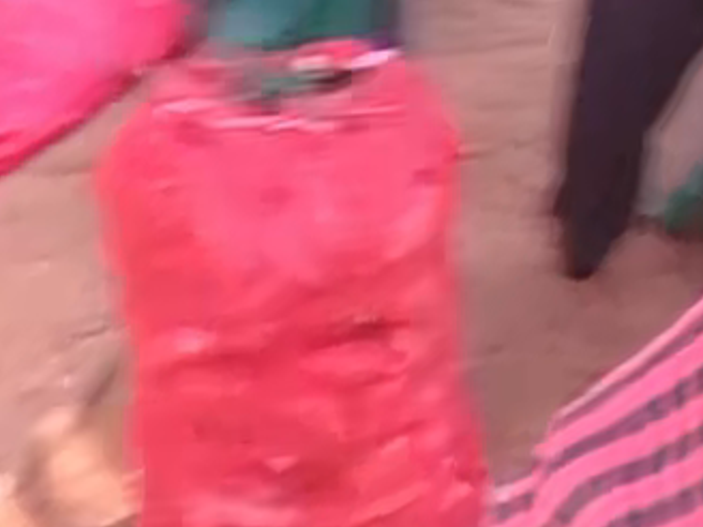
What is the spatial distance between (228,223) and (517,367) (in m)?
0.769

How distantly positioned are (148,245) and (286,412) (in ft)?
0.684

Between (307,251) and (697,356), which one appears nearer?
(697,356)

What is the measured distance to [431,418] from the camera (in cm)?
161.0

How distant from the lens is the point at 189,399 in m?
1.528

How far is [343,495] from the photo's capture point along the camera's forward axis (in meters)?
1.596

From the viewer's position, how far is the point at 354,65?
1545mm

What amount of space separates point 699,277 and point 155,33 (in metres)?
1.162

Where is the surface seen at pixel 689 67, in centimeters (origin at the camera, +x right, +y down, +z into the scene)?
(45.8, -26.6, 207.2)

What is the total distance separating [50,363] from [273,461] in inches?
27.77

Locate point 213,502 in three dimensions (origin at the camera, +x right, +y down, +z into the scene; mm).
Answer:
(-141, 246, 1634)

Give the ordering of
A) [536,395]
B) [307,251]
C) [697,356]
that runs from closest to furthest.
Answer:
1. [697,356]
2. [307,251]
3. [536,395]

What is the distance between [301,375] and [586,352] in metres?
0.753

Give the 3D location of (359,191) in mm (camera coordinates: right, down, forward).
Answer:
(7, -66, 1420)

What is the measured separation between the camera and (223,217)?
4.676ft

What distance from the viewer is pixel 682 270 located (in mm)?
2278

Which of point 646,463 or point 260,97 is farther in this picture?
point 260,97

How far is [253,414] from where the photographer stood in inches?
59.78

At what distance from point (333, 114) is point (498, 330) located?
0.696 meters

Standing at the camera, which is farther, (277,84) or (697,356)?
(277,84)

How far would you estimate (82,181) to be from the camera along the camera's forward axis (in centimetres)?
248.3

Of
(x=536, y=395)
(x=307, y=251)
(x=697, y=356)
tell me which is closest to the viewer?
(x=697, y=356)

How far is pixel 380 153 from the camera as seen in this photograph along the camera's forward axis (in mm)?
1439
